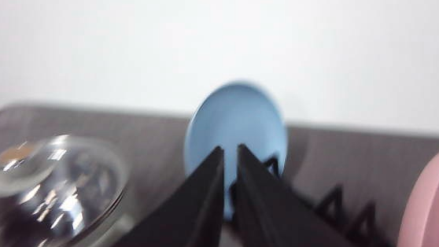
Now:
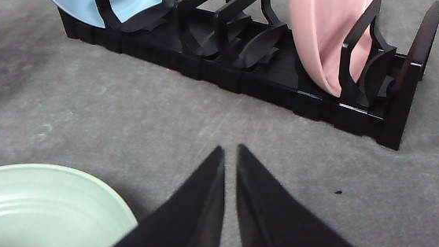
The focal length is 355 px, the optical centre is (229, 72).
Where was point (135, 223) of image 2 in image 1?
out of view
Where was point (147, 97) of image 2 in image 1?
out of view
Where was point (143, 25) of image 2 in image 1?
hidden
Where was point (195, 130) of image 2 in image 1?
out of view
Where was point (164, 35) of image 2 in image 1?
hidden
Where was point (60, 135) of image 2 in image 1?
out of view
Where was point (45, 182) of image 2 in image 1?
out of view
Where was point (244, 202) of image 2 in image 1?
on the gripper
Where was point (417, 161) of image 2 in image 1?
out of view
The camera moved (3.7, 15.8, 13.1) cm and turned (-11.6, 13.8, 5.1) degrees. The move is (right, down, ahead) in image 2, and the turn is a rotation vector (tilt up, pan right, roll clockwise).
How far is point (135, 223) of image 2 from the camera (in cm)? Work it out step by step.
Same point in image 1: out of view, so can't triangulate
Estimated depth ≈ 20.5 cm
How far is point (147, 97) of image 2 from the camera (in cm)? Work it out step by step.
Same point in image 1: out of view, so can't triangulate
Estimated depth ≈ 34.5 cm
